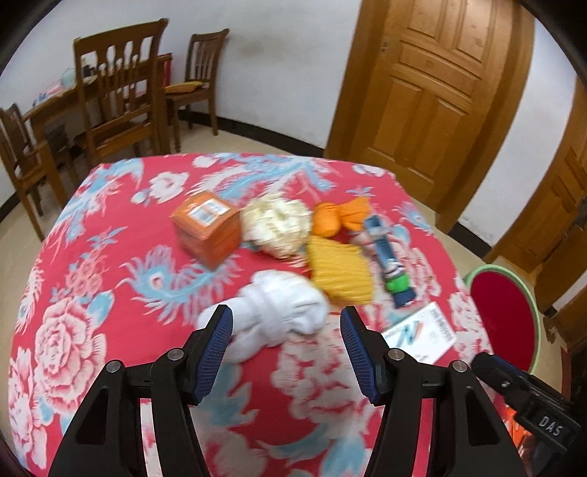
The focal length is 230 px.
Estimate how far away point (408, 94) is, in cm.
100.7
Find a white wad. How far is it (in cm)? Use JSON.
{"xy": [283, 312], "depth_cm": 15.1}
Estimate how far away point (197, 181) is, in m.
0.28
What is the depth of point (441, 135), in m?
1.05
